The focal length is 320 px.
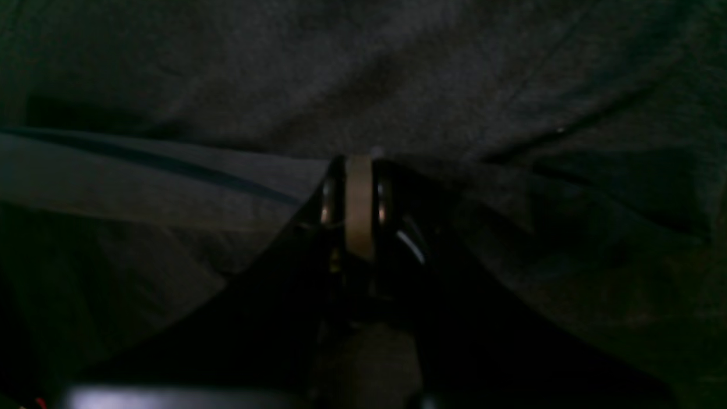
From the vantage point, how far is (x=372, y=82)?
0.136 metres

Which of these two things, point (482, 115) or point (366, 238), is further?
point (482, 115)

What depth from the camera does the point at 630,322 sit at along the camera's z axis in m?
0.118

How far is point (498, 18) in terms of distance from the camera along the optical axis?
0.116 metres

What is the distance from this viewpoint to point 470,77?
0.124 meters

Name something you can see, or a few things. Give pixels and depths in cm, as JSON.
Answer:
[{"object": "T-shirt", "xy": [400, 71], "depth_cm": 13.1}]

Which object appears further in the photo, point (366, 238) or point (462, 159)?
point (462, 159)

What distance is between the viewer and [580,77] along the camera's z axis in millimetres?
109

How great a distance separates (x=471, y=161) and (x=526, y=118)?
2.5 cm

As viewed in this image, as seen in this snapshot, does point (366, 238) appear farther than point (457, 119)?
No

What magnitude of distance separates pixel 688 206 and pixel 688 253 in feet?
0.055

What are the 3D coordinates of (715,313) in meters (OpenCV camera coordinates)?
(0.124, 0.039, 0.109)

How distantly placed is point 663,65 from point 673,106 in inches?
0.54

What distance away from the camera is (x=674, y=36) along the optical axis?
9.8cm

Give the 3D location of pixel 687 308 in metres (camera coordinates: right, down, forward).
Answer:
(0.116, 0.037, 0.112)

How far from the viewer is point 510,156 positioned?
0.123 meters

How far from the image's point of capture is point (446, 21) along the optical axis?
121mm

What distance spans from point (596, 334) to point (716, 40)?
0.105 meters
